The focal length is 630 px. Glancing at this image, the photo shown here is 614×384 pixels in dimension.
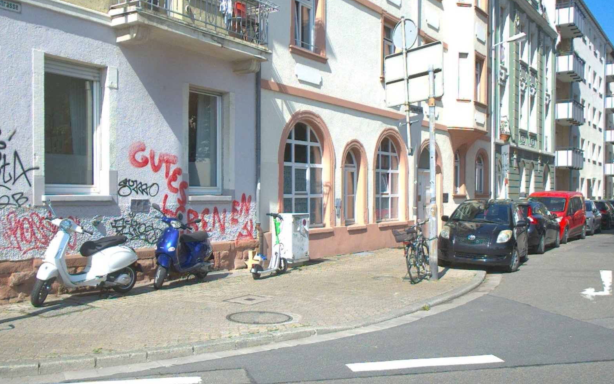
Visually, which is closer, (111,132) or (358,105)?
(111,132)

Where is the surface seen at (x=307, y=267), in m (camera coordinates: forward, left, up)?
(13.88, 0.00, -1.57)

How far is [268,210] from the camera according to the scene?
14051 mm

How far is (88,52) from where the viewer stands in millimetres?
9938

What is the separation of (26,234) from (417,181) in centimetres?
1435

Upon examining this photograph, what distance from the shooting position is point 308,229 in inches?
552

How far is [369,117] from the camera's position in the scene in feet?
59.8

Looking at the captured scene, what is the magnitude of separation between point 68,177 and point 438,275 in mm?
6864

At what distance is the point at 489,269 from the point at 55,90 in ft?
32.0

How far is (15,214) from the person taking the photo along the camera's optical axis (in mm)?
8545

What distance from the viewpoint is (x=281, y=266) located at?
41.3ft

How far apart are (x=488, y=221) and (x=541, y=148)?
23718 millimetres

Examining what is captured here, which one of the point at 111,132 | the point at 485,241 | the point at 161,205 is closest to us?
the point at 111,132

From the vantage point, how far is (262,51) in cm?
1275

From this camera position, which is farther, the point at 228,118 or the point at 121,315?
the point at 228,118

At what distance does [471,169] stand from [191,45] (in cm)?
1711

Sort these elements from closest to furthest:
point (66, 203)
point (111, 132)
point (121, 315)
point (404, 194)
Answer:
point (121, 315) → point (66, 203) → point (111, 132) → point (404, 194)

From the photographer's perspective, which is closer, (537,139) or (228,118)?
(228,118)

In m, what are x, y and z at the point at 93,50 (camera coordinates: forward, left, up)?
(10.02, 3.39, 2.15)

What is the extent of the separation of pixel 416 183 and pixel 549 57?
2212cm

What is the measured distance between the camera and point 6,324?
759 cm

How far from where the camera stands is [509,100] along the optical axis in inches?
1214

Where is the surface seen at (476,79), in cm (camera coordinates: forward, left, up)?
(2489, -656, 416)
